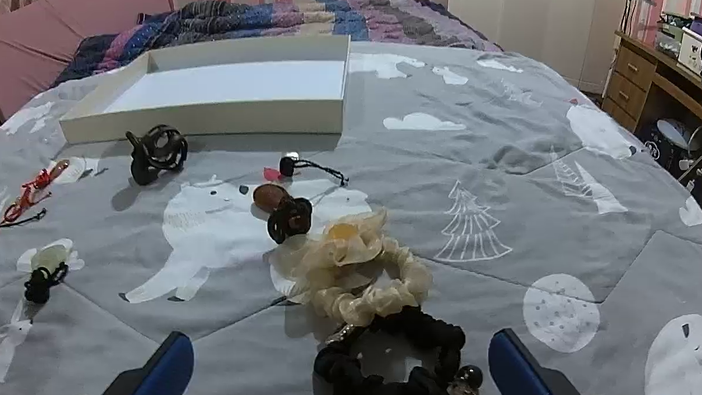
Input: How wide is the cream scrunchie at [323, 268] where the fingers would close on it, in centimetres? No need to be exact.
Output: About 7 centimeters across.
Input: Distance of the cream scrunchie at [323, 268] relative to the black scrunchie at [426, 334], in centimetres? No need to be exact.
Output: 6 centimeters
